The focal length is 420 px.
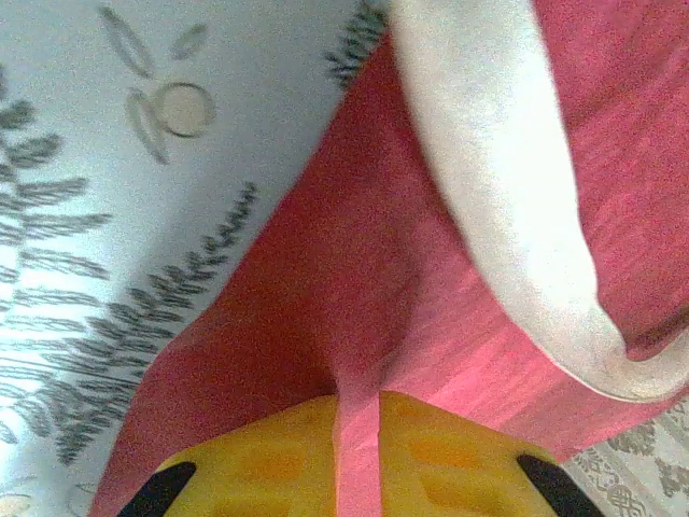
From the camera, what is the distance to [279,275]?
77 millimetres

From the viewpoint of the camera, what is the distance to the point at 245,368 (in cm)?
8.4

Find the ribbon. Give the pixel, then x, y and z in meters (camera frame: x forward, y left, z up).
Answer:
[506,205], at (0.077, -0.029, 0.010)

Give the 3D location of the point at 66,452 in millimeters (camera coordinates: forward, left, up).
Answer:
(90, 61, -42)

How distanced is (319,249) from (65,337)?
0.046 m

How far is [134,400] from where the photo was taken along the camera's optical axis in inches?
3.40

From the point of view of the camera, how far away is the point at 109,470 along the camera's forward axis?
3.79 inches

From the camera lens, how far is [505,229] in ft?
0.266

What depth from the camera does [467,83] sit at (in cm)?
6.2

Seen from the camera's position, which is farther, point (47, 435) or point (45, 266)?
point (47, 435)

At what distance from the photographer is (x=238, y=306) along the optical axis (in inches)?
3.09

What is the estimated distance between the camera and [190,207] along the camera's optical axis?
0.213 feet

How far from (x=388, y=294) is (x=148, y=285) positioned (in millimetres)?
45

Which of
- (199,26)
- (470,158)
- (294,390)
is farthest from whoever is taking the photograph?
(294,390)

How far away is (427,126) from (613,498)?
71.2 cm

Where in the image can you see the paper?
(366, 323)

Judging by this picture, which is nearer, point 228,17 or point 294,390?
point 228,17

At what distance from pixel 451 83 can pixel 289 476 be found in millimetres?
62

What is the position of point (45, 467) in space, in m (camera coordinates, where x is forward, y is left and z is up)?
(0.090, 0.066, -0.045)
